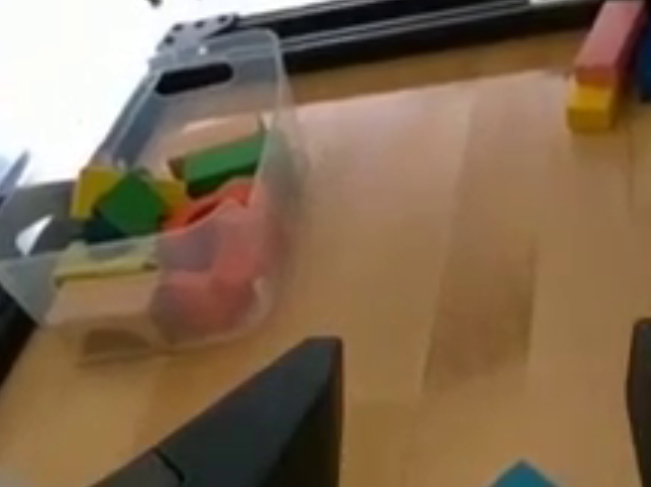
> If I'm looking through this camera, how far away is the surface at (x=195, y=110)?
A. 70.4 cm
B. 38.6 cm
A
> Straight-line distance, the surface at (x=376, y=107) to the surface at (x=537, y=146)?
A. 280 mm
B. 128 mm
B
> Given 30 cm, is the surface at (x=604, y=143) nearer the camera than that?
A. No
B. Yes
A
